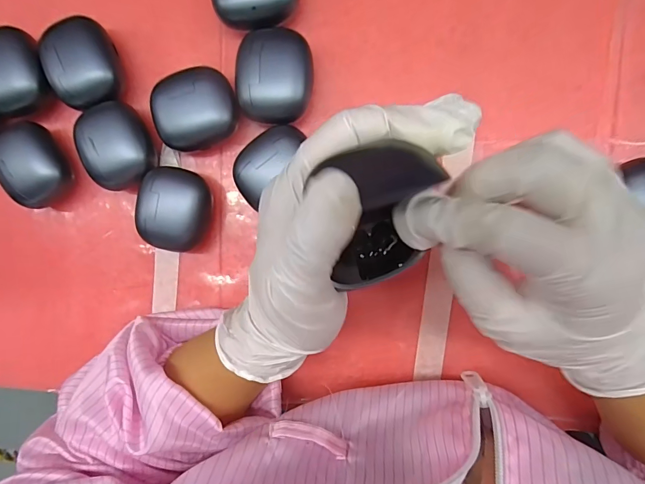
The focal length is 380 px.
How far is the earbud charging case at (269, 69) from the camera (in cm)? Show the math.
Opposite edges: (274, 27), (274, 124)
True size: about 6.4 cm
Size in the image = 124 - 27 = 97 px
Distance from the camera = focal length * true size / size in the image = 380 * 6.4 / 97 = 25.1 cm
